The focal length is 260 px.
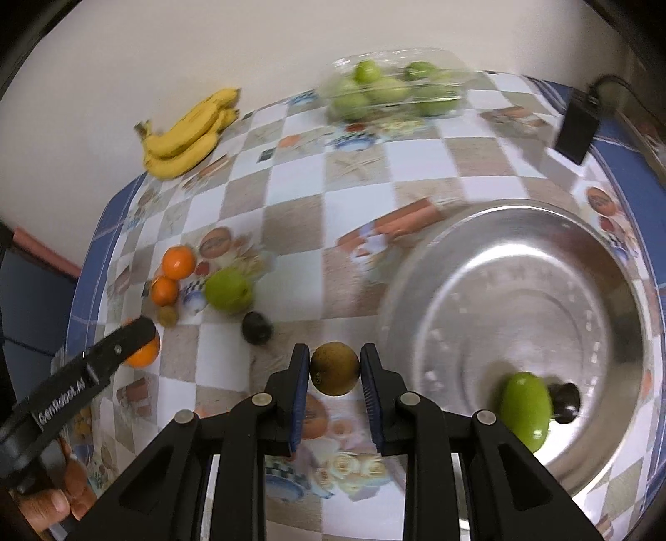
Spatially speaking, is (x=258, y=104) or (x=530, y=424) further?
(x=258, y=104)

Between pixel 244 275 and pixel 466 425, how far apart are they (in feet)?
0.72

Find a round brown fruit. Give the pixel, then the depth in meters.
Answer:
(334, 368), 0.117 meters

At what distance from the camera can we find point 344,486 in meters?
0.15

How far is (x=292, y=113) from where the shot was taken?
324 mm

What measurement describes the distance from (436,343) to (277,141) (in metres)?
0.31

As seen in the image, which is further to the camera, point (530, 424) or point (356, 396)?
point (356, 396)

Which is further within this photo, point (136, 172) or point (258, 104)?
point (136, 172)

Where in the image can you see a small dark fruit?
(564, 402)

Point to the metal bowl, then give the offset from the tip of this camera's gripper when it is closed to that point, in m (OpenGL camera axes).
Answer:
[520, 233], offset (0.146, 0.077, -0.027)

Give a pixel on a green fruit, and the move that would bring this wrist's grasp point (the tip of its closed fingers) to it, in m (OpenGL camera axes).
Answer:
[525, 410], offset (0.114, -0.037, 0.024)

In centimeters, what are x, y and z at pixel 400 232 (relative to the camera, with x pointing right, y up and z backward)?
(5.7, 4.5, -20.3)

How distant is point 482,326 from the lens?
159 millimetres

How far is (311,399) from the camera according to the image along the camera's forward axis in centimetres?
17.9

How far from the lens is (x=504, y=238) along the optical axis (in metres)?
0.16

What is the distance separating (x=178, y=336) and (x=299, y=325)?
0.15 meters

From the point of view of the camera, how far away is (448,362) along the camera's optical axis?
0.519ft

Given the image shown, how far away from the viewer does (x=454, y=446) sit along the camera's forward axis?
6.5cm

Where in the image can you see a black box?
(577, 129)

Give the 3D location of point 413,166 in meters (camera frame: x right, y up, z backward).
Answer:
(0.080, 0.117, -0.222)

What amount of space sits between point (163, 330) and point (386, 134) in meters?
0.34

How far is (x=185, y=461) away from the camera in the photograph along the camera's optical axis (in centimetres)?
4.8
